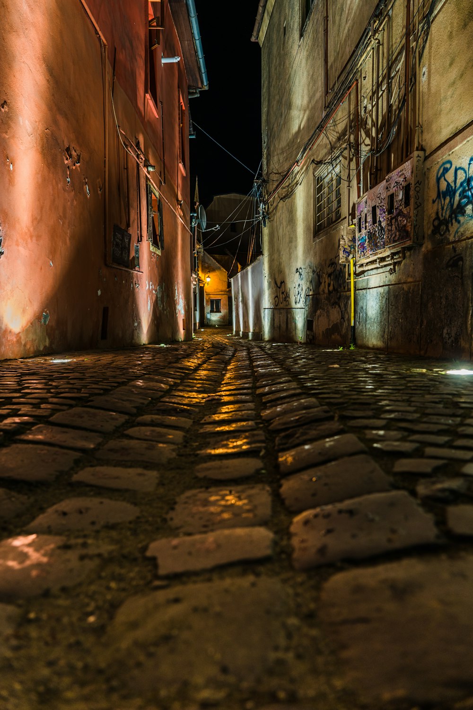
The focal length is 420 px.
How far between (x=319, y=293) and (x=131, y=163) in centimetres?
494

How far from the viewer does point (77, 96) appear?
5.96m

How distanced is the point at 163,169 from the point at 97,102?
4706mm

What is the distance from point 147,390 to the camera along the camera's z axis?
311 cm

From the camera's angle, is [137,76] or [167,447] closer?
[167,447]

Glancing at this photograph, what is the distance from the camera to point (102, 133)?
6.83 metres

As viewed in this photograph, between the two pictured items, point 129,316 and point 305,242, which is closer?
point 129,316

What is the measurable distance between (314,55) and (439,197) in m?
6.96

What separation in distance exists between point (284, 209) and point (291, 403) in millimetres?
11553

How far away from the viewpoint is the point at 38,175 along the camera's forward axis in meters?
5.01

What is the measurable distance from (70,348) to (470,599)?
5881 millimetres

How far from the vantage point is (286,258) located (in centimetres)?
1283

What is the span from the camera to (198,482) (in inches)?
58.6

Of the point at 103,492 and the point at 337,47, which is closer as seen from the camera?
the point at 103,492

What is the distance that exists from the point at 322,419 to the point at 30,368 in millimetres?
2967

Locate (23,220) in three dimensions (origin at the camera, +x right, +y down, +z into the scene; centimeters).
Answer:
(-241, -151, 476)

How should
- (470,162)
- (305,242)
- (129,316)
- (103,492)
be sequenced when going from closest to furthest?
(103,492) < (470,162) < (129,316) < (305,242)

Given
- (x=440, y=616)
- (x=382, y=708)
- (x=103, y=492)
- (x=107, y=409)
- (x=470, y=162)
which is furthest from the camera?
(x=470, y=162)

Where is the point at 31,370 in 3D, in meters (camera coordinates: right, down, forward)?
(-1.83, 0.14, 3.78)

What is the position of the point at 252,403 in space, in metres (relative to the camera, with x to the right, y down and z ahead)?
(0.10, 0.32, 2.79)

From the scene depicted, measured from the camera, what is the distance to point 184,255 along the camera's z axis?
1470 centimetres

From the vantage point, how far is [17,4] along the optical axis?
182 inches

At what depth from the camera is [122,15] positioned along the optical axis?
7855 millimetres
